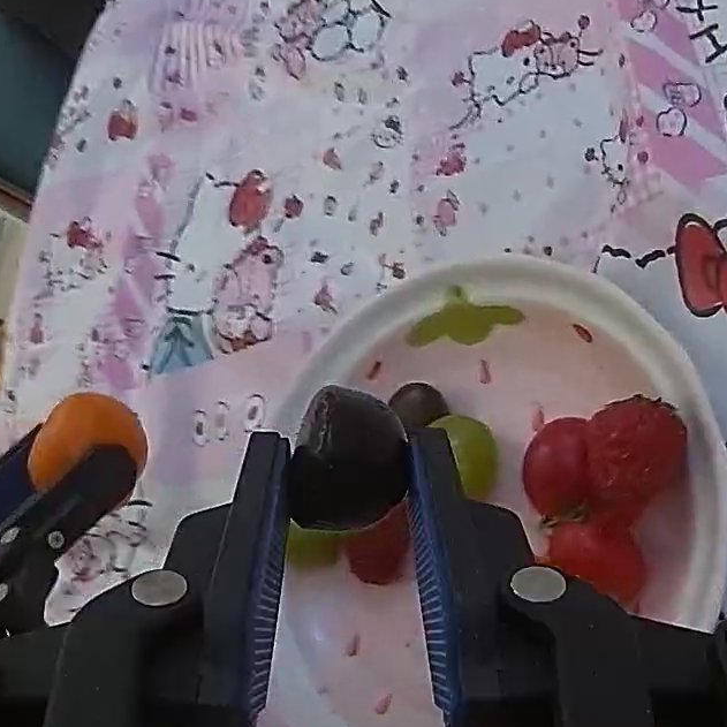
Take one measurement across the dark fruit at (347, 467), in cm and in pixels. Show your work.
Actual span ≈ 2.6 cm
Edge pixels: (347, 388), (347, 529)
Span in the image = 529 - 388 = 141 px
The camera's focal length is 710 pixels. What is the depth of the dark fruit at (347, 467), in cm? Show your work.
Depth = focal length × actual span / span in the image = 710 × 2.6 / 141 = 13.1 cm
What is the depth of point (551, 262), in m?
0.240
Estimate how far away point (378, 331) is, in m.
0.291
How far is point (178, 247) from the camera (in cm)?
43.0
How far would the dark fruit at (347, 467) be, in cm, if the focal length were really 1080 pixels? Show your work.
Depth = focal length × actual span / span in the image = 1080 × 2.6 / 141 = 19.9 cm
